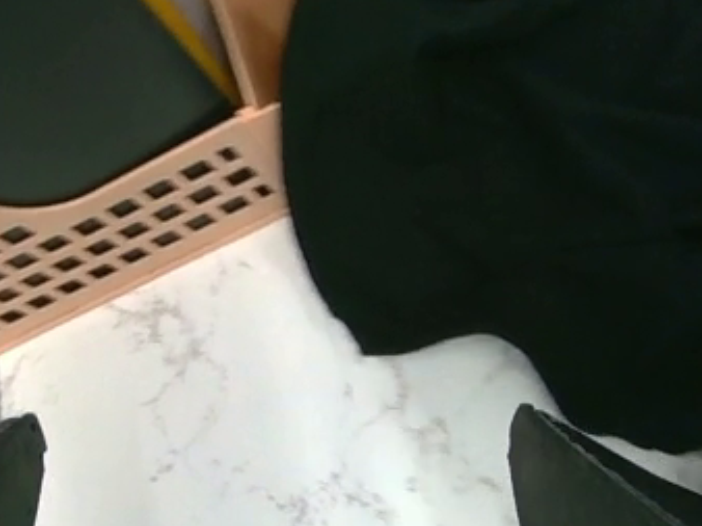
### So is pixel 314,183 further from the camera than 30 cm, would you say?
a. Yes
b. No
a

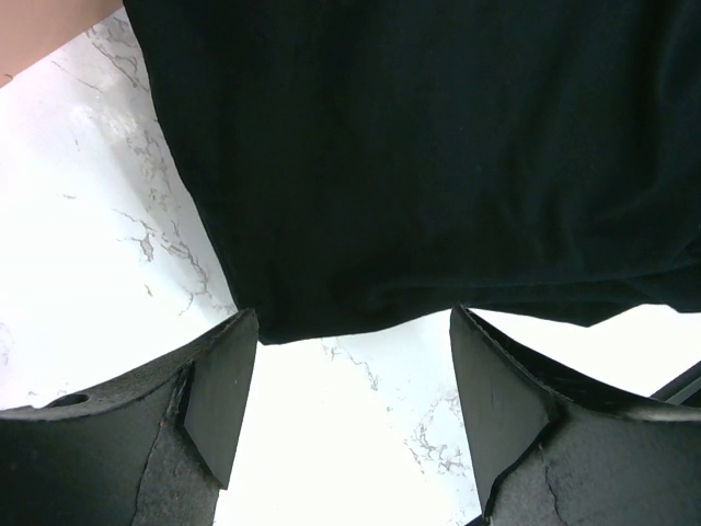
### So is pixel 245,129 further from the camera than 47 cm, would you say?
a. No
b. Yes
a

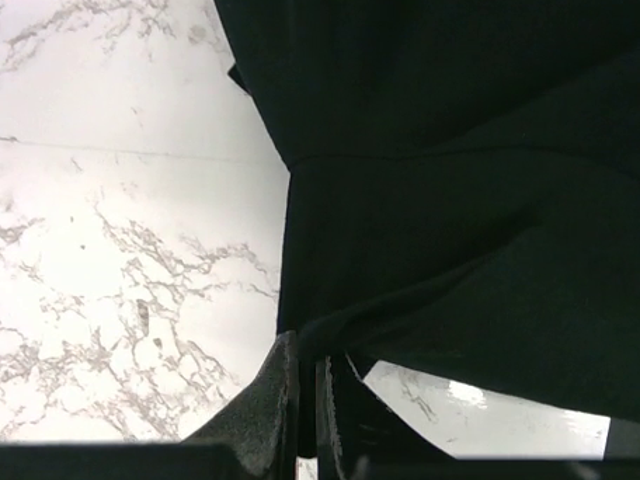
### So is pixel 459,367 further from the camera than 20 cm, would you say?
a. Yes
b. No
a

